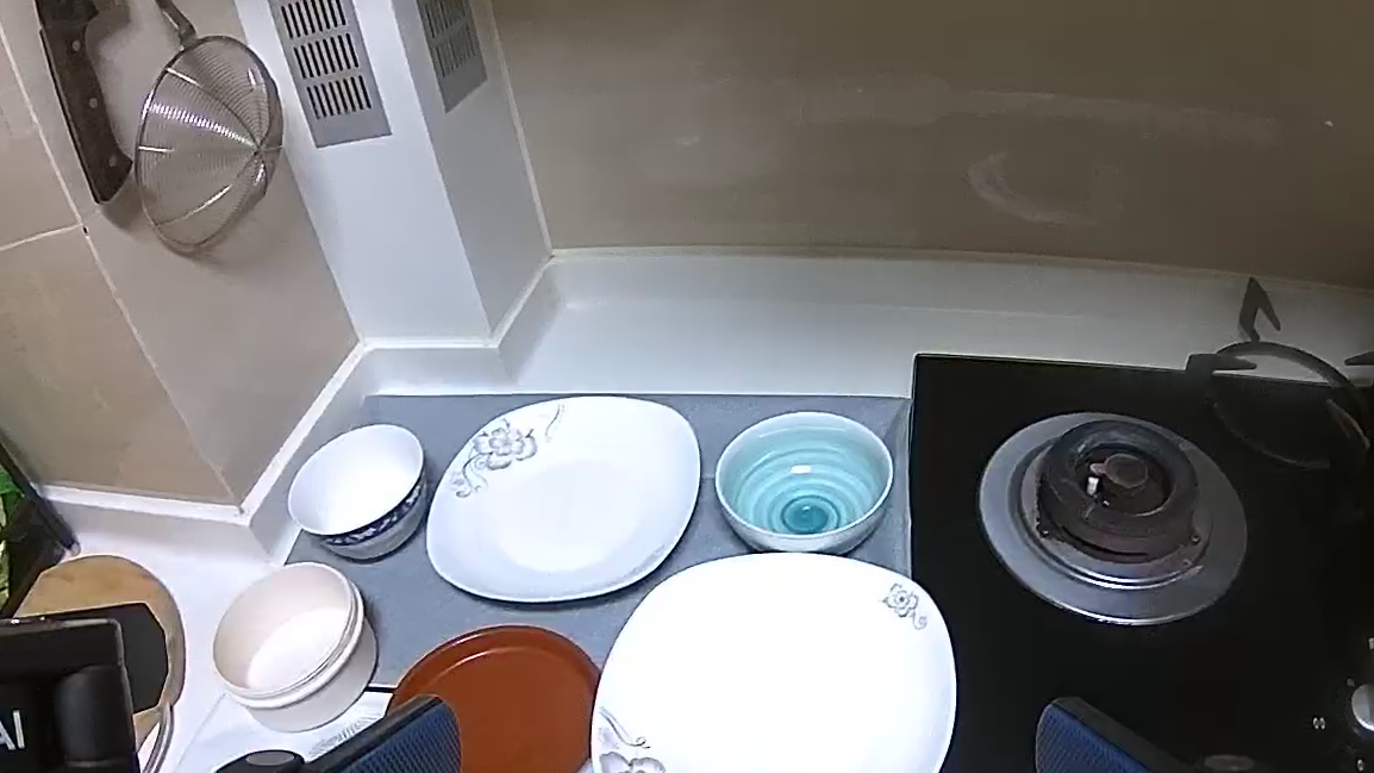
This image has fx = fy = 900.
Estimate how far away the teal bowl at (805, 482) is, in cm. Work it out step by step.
True size ≈ 12.7 cm
Opposite edges: (713, 479), (892, 484)
Size in pixels = √((892 - 713)² + (484 - 479)²) = 179 px
Distance from the camera = focal length · true size / size in pixels = 900 · 12.7 / 179 = 63.9 cm
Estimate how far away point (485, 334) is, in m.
0.774
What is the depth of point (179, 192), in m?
0.505
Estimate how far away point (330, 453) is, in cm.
67.5
